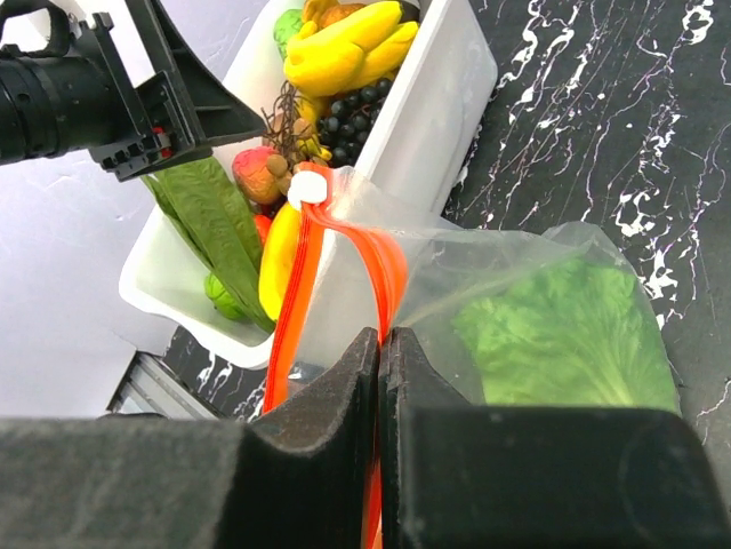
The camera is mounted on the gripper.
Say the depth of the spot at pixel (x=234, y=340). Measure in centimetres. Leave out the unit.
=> 40.7
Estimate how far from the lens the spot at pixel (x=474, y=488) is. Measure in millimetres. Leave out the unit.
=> 30
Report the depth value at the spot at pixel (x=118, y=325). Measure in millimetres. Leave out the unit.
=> 754
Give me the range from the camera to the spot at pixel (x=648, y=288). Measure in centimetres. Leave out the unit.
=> 35.4
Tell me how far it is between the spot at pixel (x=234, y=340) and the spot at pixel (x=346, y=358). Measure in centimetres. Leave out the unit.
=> 30.7
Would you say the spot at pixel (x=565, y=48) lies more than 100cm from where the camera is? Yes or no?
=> no
